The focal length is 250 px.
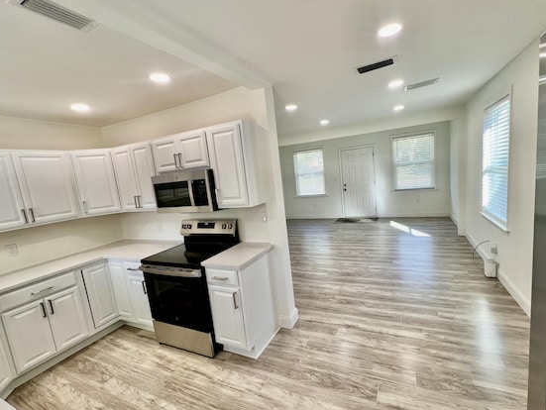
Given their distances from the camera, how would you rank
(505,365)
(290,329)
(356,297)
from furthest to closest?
(356,297) → (290,329) → (505,365)

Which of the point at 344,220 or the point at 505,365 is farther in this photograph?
the point at 344,220

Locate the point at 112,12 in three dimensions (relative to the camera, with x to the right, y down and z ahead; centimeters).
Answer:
(-77, -93, 130)

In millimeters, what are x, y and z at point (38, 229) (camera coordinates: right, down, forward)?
(-2604, 278, 2957)

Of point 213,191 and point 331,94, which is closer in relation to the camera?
point 213,191

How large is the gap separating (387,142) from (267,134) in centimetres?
578

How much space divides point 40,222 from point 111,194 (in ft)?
2.32

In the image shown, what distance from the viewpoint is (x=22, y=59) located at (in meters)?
1.78

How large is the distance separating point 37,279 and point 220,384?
1.94m

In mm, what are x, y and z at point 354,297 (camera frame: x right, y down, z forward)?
(1062, 1201, 3180)

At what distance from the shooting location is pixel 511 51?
238 centimetres

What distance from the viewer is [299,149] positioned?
8.21 m

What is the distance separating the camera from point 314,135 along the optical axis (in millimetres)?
6403

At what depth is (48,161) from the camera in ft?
9.33

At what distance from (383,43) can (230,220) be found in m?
2.14

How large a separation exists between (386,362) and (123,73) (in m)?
3.18

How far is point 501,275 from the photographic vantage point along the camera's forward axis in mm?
3051

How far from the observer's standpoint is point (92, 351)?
2701mm

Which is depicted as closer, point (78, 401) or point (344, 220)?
point (78, 401)

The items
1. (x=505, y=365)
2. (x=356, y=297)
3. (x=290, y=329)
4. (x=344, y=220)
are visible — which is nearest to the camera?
(x=505, y=365)

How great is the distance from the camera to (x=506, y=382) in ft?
5.59

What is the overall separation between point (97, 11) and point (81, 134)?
2742mm

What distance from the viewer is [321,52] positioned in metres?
2.05
